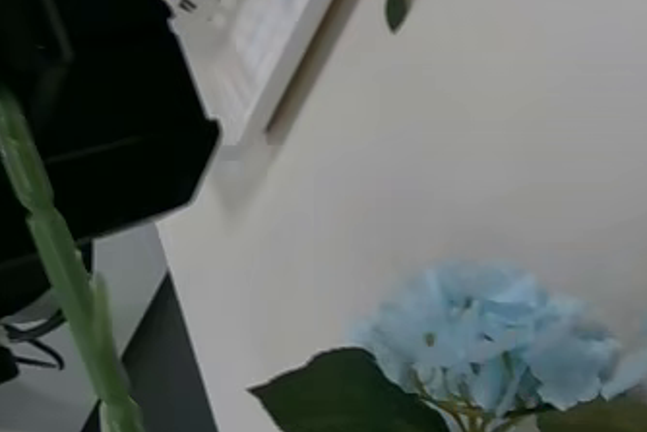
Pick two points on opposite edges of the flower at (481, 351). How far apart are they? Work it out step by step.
Physical size ≈ 9.7 cm
Opposite edges: (411, 281), (538, 408)
Apparent size = √((538 − 411)² + (408 − 281)²) = 180 px
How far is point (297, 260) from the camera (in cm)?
70.2
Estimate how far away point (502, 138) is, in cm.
51.0
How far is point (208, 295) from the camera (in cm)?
85.0
